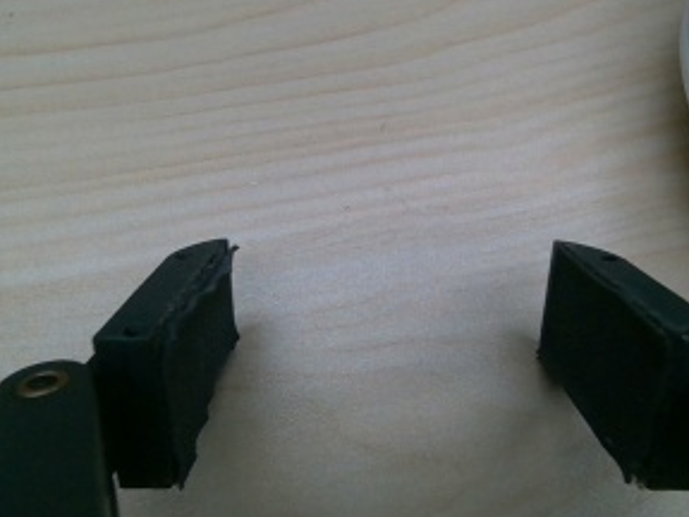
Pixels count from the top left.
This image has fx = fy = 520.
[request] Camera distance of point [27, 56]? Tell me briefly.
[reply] The depth is 152 mm.
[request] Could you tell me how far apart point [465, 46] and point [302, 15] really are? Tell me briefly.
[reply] Approximately 51 mm.
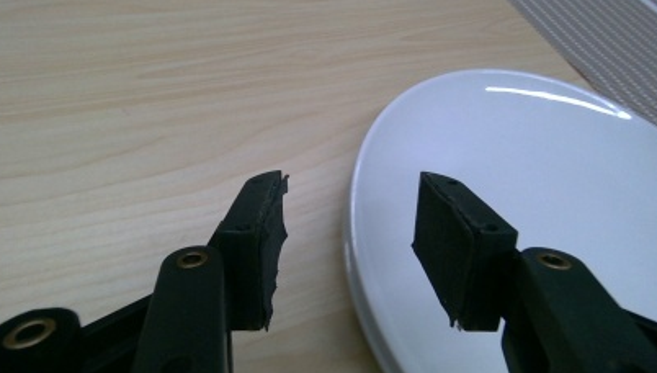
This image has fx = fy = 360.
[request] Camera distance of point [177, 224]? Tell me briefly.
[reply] The depth is 161 mm.
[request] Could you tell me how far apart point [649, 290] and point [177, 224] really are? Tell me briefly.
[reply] Approximately 230 mm.
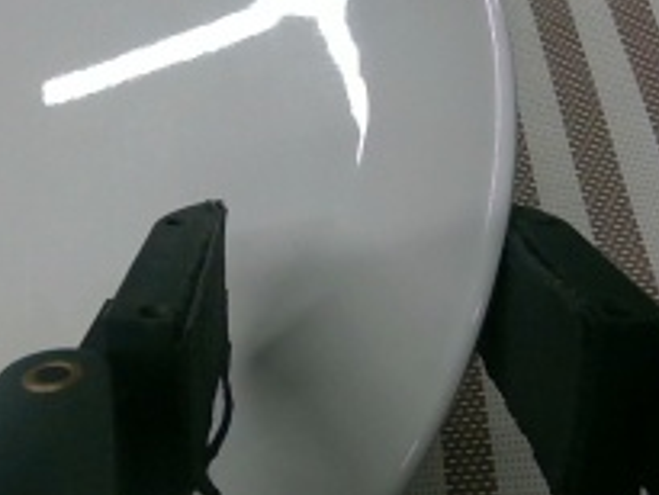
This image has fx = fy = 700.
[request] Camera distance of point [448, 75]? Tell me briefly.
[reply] The depth is 92 mm.
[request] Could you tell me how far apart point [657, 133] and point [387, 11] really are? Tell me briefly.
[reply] Approximately 126 mm.
